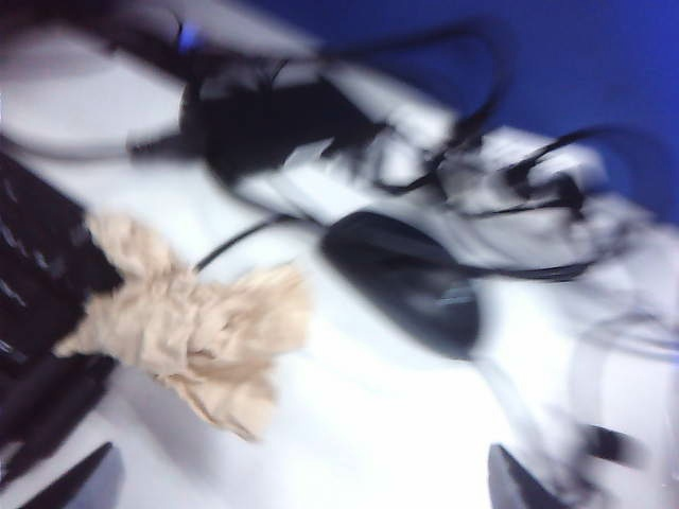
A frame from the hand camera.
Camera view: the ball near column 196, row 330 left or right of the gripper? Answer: Left
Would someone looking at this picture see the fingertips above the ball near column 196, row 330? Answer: No
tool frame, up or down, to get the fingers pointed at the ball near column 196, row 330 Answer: Down
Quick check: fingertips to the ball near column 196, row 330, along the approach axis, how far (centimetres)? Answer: Around 10.0 cm
